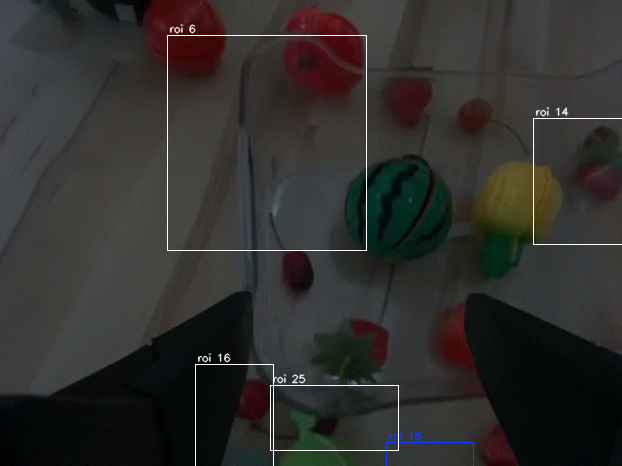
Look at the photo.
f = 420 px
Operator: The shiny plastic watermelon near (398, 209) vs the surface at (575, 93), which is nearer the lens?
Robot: shiny plastic watermelon near (398, 209)
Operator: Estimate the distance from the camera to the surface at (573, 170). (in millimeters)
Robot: 323
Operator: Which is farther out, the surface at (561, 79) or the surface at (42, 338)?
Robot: surface at (561, 79)
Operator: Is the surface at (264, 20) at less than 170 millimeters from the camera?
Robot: no
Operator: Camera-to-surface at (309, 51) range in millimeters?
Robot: 281
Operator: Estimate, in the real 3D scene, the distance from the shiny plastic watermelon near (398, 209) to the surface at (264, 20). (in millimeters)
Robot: 216
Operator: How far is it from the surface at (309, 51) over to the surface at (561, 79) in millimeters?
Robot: 233
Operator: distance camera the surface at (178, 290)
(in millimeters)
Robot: 254
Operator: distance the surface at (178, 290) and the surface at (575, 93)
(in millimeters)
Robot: 359
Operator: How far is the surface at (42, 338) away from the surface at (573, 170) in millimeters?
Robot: 382
